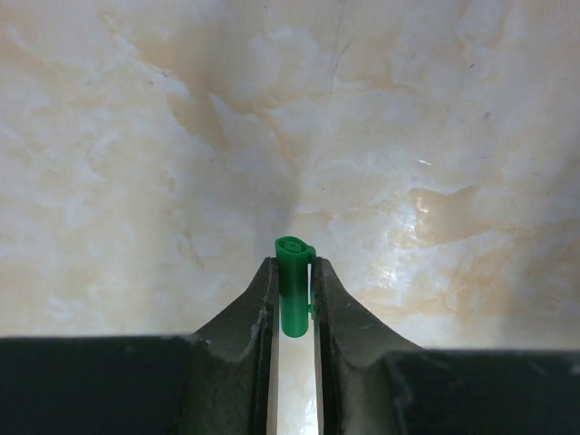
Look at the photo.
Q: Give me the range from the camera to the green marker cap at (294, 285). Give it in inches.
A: It's about 5.6 inches away.
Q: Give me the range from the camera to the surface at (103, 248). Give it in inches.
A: It's about 7.1 inches away.
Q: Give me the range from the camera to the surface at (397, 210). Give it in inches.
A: It's about 6.8 inches away.
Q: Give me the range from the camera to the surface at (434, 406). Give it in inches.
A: It's about 1.2 inches away.
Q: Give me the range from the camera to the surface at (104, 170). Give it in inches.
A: It's about 6.5 inches away.
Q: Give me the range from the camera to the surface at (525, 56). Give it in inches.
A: It's about 5.8 inches away.
